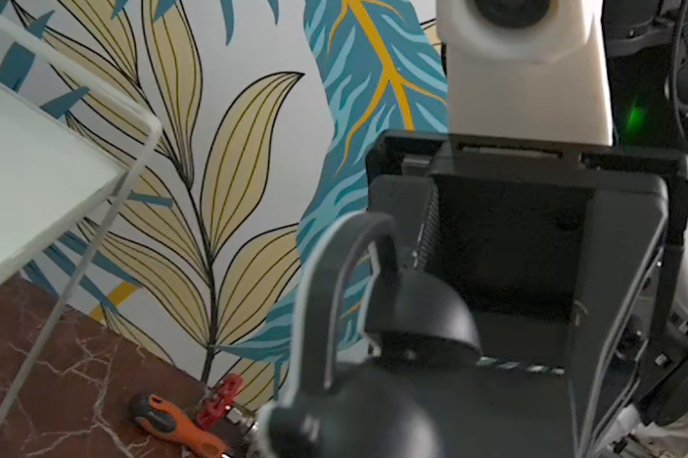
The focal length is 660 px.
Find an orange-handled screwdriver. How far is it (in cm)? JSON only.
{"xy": [160, 415], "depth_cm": 63.4}
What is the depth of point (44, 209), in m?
0.22
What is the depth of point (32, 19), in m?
0.66
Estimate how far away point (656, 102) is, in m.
0.28
